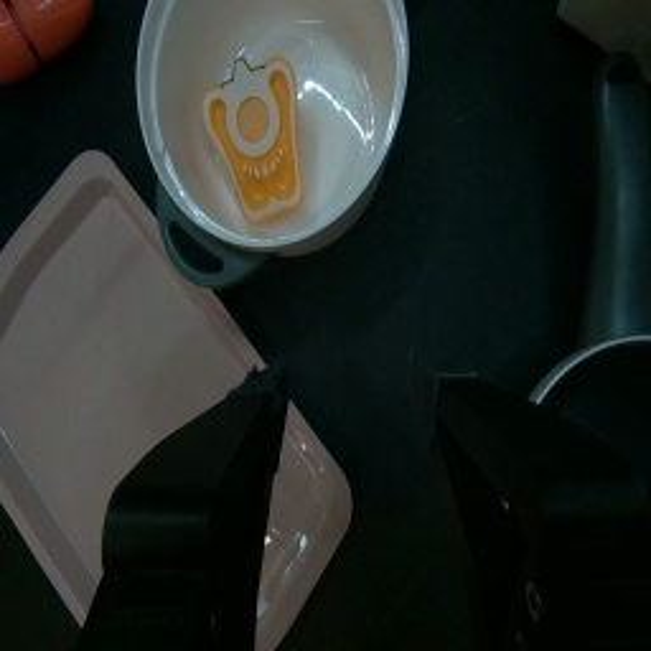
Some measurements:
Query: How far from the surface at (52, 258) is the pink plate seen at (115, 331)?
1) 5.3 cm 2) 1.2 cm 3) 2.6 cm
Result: 1)
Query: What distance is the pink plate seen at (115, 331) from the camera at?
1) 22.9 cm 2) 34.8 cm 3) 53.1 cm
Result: 1)
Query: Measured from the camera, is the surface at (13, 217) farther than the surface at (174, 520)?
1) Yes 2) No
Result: 1)
